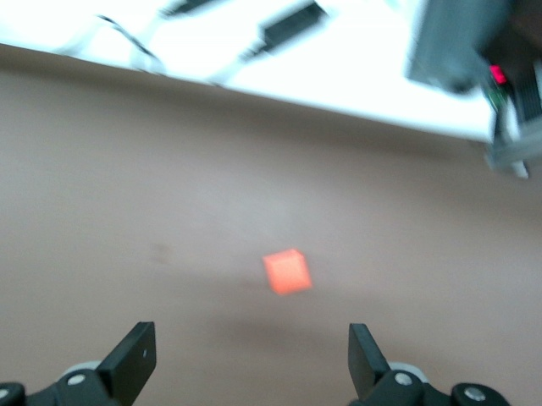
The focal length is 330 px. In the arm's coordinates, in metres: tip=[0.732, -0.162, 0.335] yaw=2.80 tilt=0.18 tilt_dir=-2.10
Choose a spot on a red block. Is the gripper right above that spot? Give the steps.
Red block: at (289, 277)
Spot straight below the gripper: (260, 266)
Gap right in the picture ≈ 0.040 m
Gap up in the picture ≈ -0.012 m
Picture right, in the arm's axes = (cos(yaw), sin(yaw)) = (cos(2.80), sin(2.80)) = (-0.942, 0.335)
Picture up, in the arm's axes = (-sin(yaw), cos(yaw)) = (-0.335, -0.942)
Move = gap right × picture right + gap up × picture up = 0.040 × (-0.942, 0.335) + (-0.012) × (-0.335, -0.942) = (-0.034, 0.025) m
Goal = tip + move = (0.732, -0.162) + (-0.034, 0.025) = (0.698, -0.137) m
Distance to move = √((-0.034)² + 0.025²) = 0.042 m
Lined up (within 0.02 m)? 0.042 ≥ 0.02, so no
